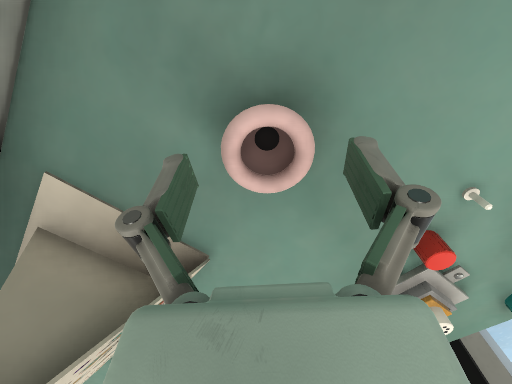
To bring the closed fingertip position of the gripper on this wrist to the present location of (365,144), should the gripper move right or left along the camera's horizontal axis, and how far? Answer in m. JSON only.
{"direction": "right", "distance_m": 0.048}

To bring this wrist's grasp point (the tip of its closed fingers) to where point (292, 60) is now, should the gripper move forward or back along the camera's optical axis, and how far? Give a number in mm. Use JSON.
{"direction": "forward", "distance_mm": 40}

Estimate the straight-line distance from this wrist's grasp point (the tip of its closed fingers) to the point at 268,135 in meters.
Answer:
0.060

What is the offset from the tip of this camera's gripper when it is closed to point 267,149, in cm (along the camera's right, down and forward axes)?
(0.3, -2.0, 5.8)

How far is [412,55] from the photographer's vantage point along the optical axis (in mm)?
172

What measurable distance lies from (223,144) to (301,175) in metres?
0.059

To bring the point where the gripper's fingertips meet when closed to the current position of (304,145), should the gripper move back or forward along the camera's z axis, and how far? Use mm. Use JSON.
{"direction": "forward", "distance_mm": 20}

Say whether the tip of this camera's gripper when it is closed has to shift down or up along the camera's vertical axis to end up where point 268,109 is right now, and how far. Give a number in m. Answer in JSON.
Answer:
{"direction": "up", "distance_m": 0.036}

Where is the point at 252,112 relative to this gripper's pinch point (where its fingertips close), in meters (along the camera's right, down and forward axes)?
(-0.009, -0.035, 0.011)

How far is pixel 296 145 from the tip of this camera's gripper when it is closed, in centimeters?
3.5

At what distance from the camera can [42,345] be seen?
21.1cm

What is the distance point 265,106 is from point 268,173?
5.8 cm

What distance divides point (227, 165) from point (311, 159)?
5.9 cm

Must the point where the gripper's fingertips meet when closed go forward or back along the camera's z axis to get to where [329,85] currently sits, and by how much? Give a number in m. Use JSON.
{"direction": "forward", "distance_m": 0.049}

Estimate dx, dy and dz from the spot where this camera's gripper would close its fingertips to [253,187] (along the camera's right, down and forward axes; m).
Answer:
(-0.009, 0.012, 0.039)

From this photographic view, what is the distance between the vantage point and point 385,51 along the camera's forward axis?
171mm

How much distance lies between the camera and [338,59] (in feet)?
0.572

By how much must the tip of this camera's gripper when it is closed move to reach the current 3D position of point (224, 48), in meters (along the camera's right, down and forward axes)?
(-0.030, -0.090, 0.037)

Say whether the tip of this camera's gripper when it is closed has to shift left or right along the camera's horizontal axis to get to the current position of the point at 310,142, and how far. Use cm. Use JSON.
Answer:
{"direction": "right", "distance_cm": 2.9}

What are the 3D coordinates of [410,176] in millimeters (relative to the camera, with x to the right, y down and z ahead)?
(148, -15, 226)
